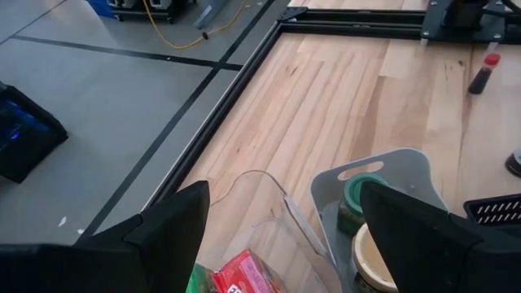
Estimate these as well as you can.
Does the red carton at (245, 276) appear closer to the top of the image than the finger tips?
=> No.
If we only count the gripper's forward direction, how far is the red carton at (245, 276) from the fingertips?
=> The approach depth from the fingertips to the red carton is about 7.5 cm.
